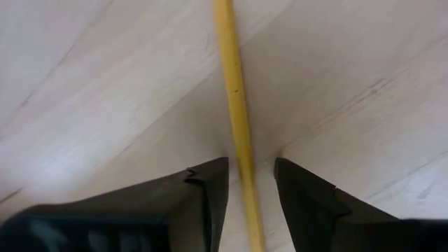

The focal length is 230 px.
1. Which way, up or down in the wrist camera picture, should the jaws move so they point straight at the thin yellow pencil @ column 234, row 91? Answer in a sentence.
To line up on the thin yellow pencil @ column 234, row 91, the camera view shows the gripper should go up.
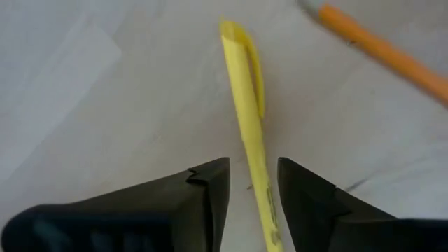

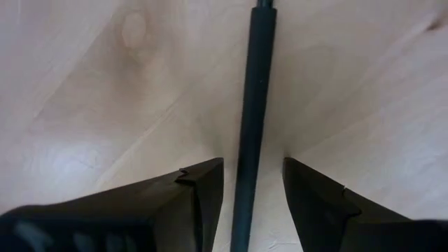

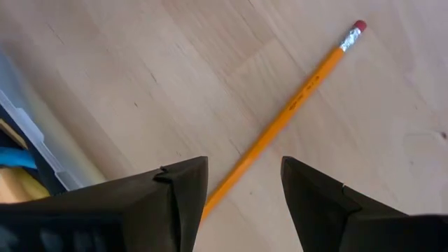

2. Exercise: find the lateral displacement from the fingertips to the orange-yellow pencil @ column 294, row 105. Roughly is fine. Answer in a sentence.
For the fingers to line up with the orange-yellow pencil @ column 294, row 105, the hand should shift 0.03 meters to the right.
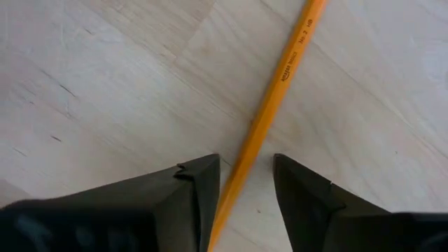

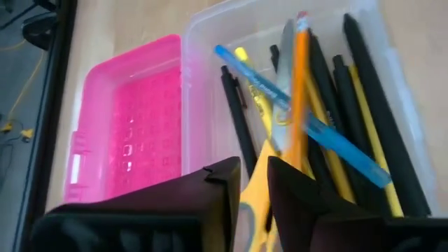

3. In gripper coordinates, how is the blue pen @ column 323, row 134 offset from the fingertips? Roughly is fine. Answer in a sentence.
The TCP reaches the blue pen @ column 323, row 134 after a tool-frame translation of 0.05 meters to the right, 0.00 meters up and 0.04 meters forward.
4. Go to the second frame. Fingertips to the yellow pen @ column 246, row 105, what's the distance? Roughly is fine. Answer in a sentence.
The gap between the jaw tips and the yellow pen @ column 246, row 105 is about 0.04 meters.
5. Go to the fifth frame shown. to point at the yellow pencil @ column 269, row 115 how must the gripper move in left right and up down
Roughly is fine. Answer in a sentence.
Pointing the fingers straight at the yellow pencil @ column 269, row 115 calls for a shift of 0.01 meters to the right and 0.03 meters up.
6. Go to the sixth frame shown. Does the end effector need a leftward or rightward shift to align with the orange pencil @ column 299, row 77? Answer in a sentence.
In the photo, the orange pencil @ column 299, row 77 is found to the right of the gripper.
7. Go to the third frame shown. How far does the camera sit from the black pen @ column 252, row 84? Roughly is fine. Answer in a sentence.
The depth of the black pen @ column 252, row 84 is 0.09 meters.
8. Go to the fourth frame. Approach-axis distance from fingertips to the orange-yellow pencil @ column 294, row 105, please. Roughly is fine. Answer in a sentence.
The forward distance from the fingertips along the approach axis to the orange-yellow pencil @ column 294, row 105 is 0.05 meters.
